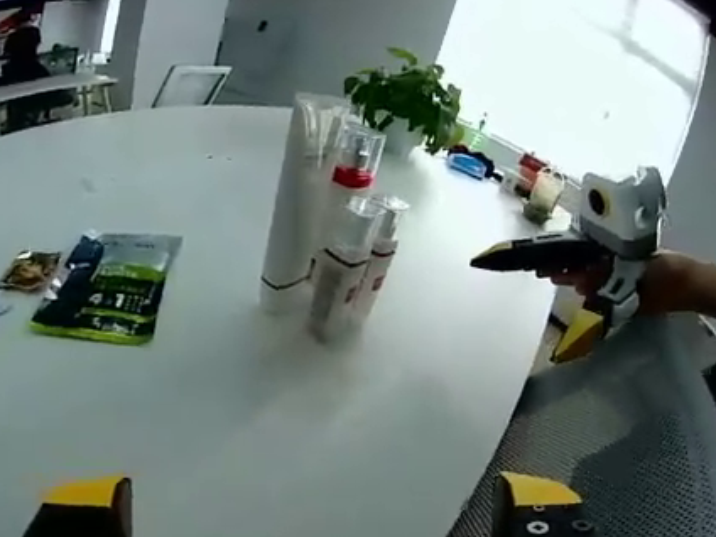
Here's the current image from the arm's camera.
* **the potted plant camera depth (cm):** 85.2
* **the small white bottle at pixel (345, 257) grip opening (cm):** 3.7
